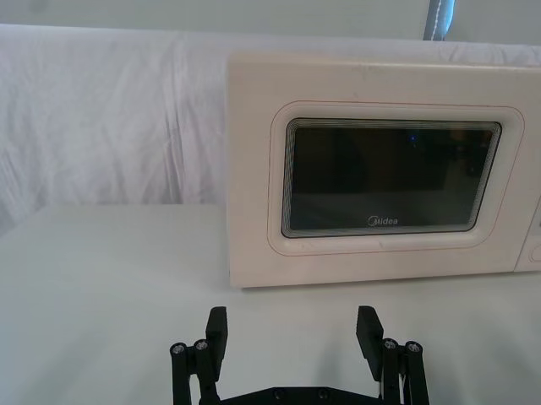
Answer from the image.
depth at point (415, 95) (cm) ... 30.9
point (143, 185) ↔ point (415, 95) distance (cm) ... 54.0
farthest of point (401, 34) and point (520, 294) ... point (401, 34)
